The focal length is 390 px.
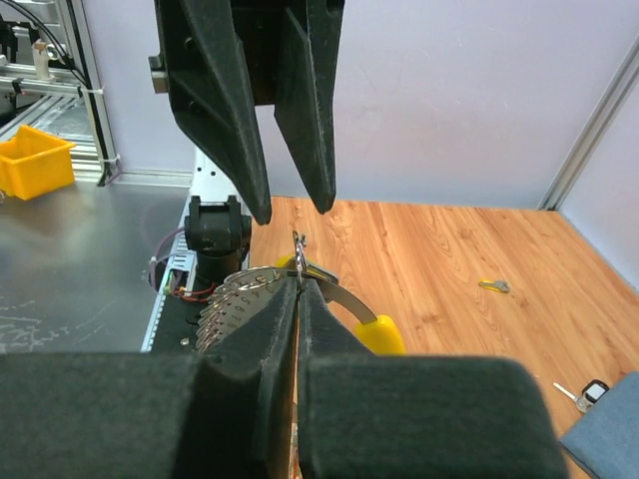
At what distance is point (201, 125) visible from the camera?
184 mm

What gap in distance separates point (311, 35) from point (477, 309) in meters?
0.58

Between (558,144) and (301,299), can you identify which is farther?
(558,144)

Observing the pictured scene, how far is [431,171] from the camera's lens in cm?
88.7

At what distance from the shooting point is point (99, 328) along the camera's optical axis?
51.6 centimetres

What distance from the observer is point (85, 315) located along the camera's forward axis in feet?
1.74

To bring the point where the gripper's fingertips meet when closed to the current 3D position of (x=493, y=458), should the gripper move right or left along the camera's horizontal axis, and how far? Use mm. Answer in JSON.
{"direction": "right", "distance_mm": 20}

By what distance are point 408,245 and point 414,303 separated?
5.87 inches

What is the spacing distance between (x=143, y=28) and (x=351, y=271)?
55.2 centimetres

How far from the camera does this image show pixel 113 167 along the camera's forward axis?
2.605ft

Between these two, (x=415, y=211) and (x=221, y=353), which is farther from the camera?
(x=415, y=211)

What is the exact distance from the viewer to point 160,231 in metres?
0.69

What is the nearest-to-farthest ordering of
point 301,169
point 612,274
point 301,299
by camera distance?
point 301,299
point 301,169
point 612,274

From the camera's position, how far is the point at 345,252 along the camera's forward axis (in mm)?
706

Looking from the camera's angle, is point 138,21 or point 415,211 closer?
point 138,21

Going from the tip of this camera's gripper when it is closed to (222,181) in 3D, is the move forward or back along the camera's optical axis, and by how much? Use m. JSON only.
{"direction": "forward", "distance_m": 0.368}

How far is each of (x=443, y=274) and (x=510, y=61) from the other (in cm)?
43.9

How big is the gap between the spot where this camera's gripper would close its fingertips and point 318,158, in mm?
53

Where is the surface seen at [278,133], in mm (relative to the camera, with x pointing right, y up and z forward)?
(-79, 215, 801)

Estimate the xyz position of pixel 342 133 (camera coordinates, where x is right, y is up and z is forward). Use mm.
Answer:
(55, 217, 812)

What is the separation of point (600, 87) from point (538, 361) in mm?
602

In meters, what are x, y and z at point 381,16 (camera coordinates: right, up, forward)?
(0.115, 0.390, 0.680)

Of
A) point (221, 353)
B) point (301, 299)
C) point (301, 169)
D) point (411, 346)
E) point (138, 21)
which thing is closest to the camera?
point (221, 353)

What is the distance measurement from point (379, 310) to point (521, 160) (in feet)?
1.81

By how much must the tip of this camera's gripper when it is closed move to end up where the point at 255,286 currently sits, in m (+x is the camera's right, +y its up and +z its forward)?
(-0.018, 0.000, 0.006)

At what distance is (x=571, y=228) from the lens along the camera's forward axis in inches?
34.01

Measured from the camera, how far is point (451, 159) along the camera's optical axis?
2.856 feet
